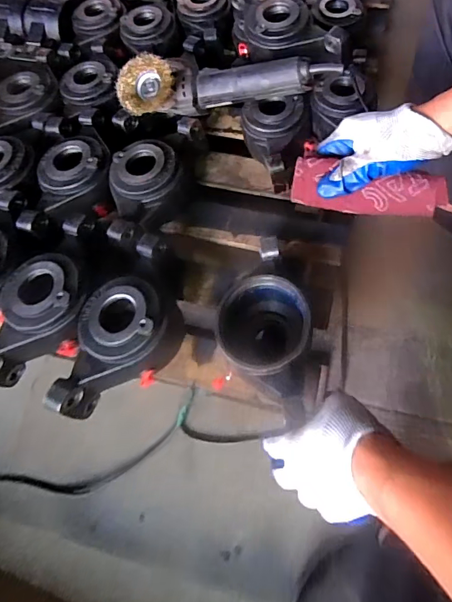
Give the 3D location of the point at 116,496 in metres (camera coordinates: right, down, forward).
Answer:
(-0.132, 0.235, 0.746)

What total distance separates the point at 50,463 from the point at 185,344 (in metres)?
0.273

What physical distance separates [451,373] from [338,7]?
26.70 inches

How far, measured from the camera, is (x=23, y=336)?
2.109 feet

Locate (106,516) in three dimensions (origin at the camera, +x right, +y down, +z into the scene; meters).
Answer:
(-0.141, 0.255, 0.741)

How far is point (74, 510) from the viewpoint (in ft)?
2.469

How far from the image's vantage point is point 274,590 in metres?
0.668

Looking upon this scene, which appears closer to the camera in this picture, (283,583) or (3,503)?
(283,583)

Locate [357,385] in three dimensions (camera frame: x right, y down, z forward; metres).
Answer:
(0.206, 0.109, 0.706)

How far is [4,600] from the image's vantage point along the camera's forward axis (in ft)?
2.576

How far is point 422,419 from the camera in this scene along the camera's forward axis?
0.678 m

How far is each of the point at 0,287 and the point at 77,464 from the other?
28.2 centimetres

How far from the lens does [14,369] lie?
701 millimetres

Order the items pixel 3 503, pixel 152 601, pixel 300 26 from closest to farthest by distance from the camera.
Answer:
pixel 300 26, pixel 152 601, pixel 3 503

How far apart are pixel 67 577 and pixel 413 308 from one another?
1.918 feet

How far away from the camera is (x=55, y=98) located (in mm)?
771

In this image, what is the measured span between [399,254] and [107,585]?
1.947 feet

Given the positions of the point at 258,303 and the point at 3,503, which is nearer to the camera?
the point at 258,303

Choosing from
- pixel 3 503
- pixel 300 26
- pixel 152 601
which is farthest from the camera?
pixel 3 503

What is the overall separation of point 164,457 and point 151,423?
0.164ft

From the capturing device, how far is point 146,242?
25.12 inches

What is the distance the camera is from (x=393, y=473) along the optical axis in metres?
0.349

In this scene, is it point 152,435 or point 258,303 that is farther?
point 152,435
